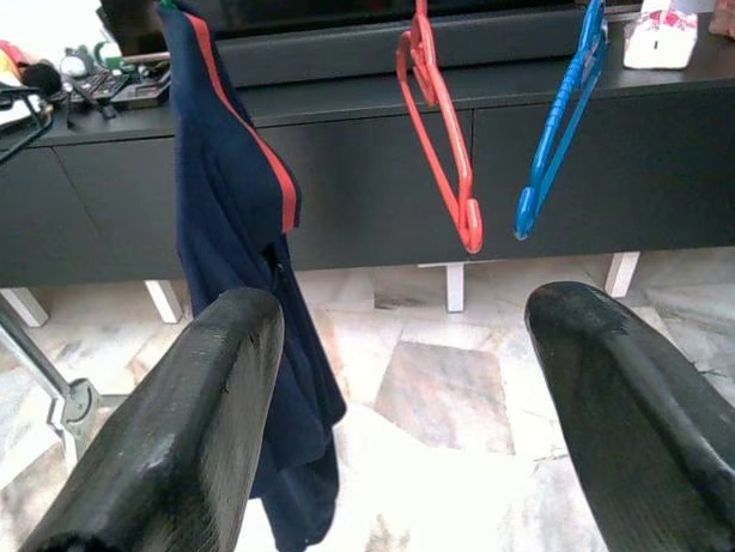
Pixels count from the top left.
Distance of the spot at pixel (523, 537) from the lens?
Roughly 32.0 inches from the viewpoint.
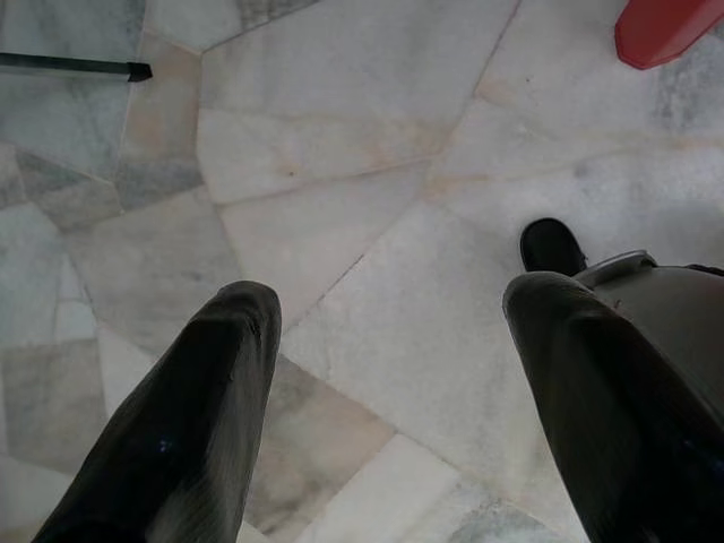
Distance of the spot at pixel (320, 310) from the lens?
Roughly 27.8 inches from the viewpoint.
